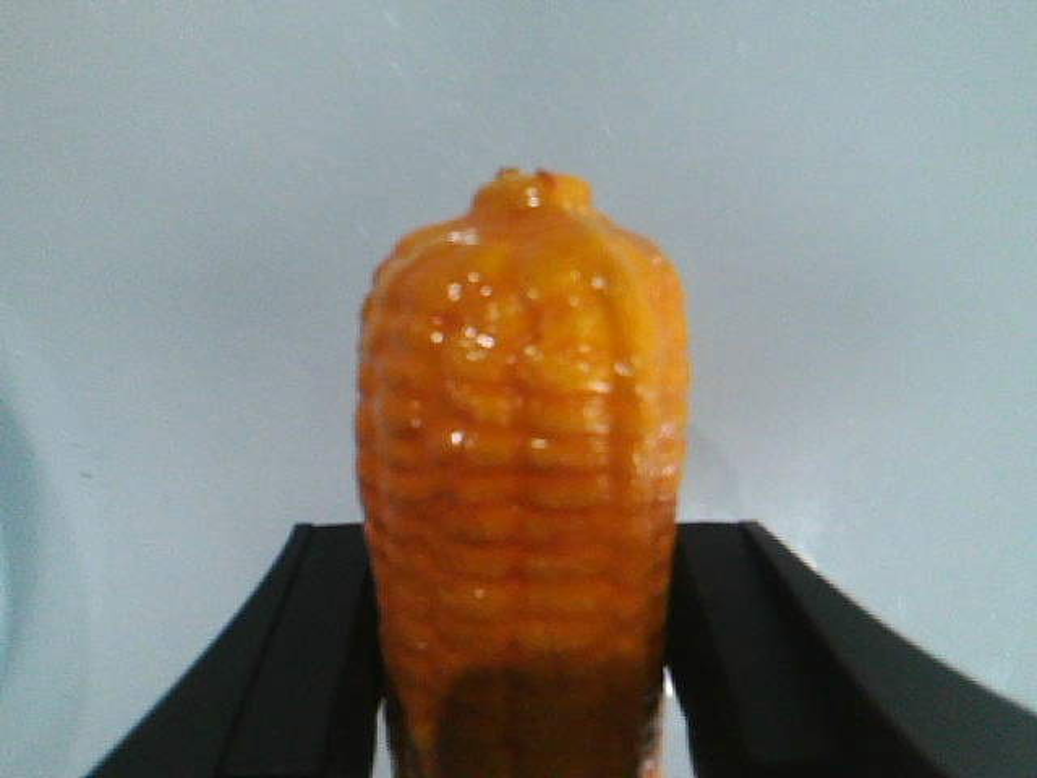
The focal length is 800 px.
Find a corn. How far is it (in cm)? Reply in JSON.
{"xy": [527, 376], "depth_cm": 8.4}
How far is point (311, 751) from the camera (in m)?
0.07
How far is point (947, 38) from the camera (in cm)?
15.6
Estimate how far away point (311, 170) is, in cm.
17.6
